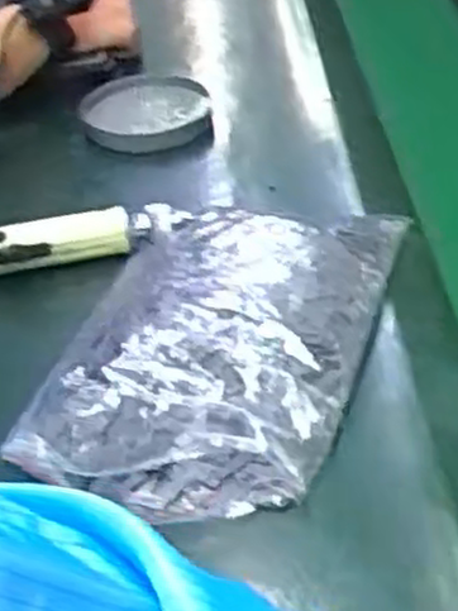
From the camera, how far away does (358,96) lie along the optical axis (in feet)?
3.489

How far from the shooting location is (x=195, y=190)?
80.6cm

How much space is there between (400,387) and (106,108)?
424mm

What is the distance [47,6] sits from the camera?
875 millimetres

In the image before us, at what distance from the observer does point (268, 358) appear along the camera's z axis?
559 mm

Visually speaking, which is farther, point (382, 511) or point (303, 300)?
point (303, 300)

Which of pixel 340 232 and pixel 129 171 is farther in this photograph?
pixel 129 171

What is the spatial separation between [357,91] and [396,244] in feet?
1.511

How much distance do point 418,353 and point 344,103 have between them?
547 millimetres

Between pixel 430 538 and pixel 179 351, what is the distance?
7.28 inches

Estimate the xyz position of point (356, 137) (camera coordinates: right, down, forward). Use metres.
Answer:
(0.144, -0.190, 1.066)

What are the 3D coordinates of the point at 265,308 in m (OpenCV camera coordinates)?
(0.023, 0.002, 0.585)

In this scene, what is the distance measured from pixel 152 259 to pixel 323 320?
0.137 m

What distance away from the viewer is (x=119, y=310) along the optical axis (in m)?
0.610

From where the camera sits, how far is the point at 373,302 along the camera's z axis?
610mm

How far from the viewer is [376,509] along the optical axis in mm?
491

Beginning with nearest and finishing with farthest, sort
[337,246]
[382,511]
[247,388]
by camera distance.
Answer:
[382,511] < [247,388] < [337,246]

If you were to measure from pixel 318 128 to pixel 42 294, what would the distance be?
0.300 meters

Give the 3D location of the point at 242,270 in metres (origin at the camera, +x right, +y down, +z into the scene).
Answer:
(0.009, -0.023, 0.616)

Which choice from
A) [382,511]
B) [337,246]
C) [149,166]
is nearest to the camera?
[382,511]

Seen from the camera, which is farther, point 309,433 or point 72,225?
point 72,225

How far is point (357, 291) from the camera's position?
23.95 inches

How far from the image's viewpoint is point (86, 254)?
695 mm
